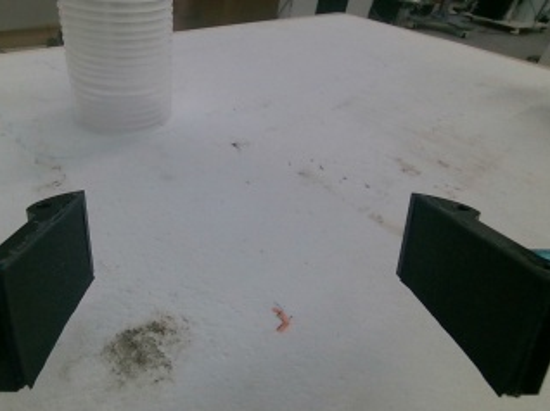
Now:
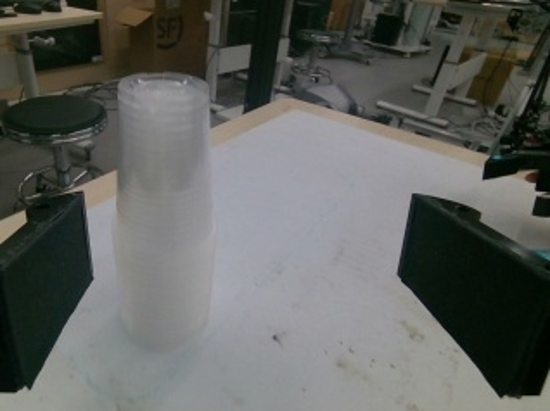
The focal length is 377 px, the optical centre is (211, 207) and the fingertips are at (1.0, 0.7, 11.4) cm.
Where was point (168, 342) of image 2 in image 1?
[113, 129]
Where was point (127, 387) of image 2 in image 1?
[53, 149]
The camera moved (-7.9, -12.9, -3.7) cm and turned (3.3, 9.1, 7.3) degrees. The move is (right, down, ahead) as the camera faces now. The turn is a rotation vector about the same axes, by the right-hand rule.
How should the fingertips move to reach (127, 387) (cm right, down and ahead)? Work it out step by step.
Match in image 1: (53, 149)
Lens distortion: small
With the camera's turn undone = (53, 149) rotated by (-3.3, -9.1, -7.3) degrees = (-27, 193)
Disparity in y = 193 − 387 = -194 px
Pixels from centre = 193 − 207 = -14 px
Depth = (focal length × move down − pixels from centre × move ahead) ÷ disparity = (377 × (-12.9) − (-14) × (-3.7)) ÷ (-194) = (-4863.3 − 51.8) ÷ (-194) = -4915.1 ÷ (-194) = 25.3 cm
Right of the camera = (x − centre x) × depth ÷ focal length = (127 − 211) × 25.3 ÷ 377 = -5.6 cm
Down from the camera = (y − centre y) × depth ÷ focal length = (387 − 207) × 25.3 ÷ 377 = 12.1 cm
Offset = (right, down, depth) − fingertips = (-5.6, 12.1, 25.3) − (1.0, 0.7, 11.4) = (-6.6, 11.4, 13.9) cm
Would the fingertips close on that exact spot? no
